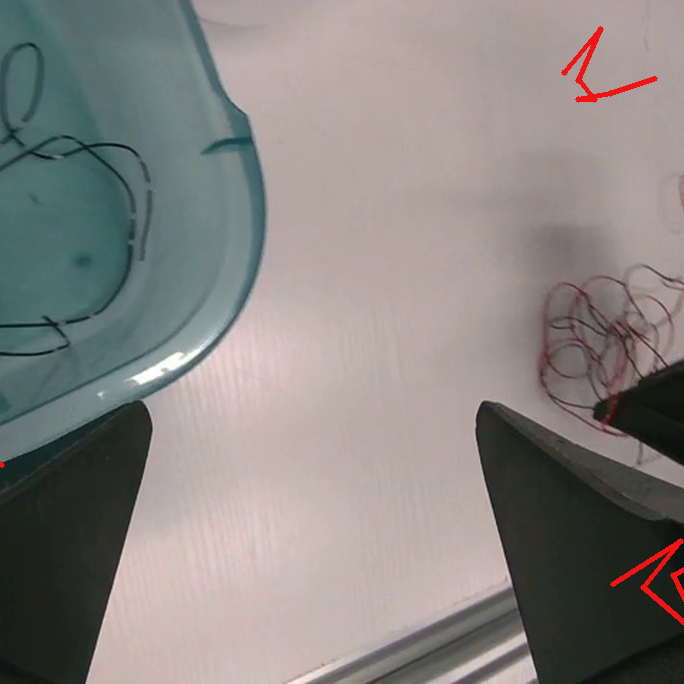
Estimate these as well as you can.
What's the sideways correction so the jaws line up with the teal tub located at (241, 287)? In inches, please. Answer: Left 0.9 inches
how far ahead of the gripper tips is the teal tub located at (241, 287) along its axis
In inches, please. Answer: Roughly 3.1 inches
